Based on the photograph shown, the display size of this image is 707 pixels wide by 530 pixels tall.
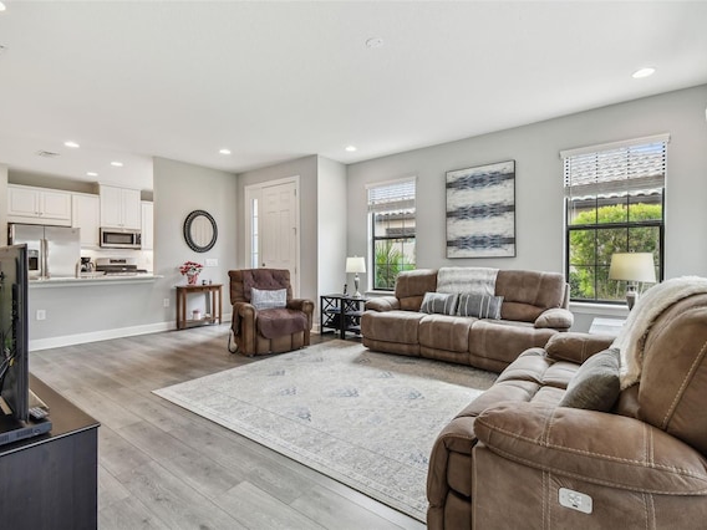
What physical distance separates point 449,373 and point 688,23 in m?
3.13

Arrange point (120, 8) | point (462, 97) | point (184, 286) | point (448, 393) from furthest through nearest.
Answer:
point (184, 286) → point (462, 97) → point (448, 393) → point (120, 8)

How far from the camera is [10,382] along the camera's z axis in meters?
1.15

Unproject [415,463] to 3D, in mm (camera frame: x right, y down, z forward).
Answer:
(329, 1048, 1953)

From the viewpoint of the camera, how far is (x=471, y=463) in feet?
3.94

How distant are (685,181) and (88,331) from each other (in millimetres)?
7042

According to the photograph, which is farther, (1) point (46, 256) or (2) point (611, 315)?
(1) point (46, 256)

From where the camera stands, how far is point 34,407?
49.5 inches

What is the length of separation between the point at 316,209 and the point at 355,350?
2.17 m

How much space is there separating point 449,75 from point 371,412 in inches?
108

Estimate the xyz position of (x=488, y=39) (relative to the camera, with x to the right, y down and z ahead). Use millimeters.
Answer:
(943, -1569, 2548)

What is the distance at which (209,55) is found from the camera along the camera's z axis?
2809mm

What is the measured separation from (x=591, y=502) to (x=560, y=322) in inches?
103

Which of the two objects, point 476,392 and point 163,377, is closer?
point 476,392

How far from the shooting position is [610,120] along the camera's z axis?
366 centimetres

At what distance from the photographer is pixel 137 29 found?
8.24 feet

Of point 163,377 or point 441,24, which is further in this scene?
point 163,377

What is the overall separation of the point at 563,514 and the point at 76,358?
4877mm

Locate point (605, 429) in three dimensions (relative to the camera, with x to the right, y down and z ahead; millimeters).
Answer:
(694, 453, 993)

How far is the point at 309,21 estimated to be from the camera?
7.89 feet

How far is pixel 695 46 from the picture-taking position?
103 inches

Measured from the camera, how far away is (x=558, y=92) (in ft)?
11.0

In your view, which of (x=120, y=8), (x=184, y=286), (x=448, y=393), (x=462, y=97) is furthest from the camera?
(x=184, y=286)
